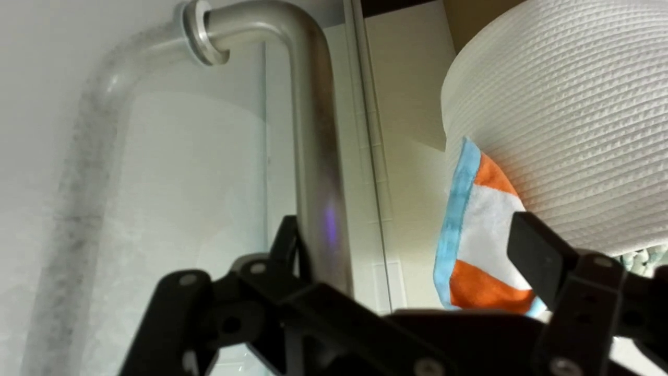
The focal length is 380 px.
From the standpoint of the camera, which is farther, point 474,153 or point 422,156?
point 422,156

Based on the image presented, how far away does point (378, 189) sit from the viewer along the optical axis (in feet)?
3.170

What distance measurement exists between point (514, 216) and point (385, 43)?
1.059 metres

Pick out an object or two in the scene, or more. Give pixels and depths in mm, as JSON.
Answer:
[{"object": "bar", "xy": [319, 157], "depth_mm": 147}]

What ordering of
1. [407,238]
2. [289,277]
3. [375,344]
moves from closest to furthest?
[375,344] → [289,277] → [407,238]

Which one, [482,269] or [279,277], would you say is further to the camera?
[482,269]

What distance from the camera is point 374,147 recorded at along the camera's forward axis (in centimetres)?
99.9

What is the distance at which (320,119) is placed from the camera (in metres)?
0.151

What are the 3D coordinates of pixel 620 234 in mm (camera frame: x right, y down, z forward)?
(261, 41, 350)

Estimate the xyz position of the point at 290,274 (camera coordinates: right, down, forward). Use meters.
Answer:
(-0.013, 0.025, 0.111)

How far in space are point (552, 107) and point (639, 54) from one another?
9.0 cm

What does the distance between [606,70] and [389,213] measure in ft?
1.991

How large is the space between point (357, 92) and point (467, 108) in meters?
0.586

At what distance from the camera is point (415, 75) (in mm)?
1056

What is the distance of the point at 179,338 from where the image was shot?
0.086 metres

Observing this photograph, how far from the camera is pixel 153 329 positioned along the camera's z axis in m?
0.089

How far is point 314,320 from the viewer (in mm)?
86

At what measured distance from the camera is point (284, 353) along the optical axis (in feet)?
0.358
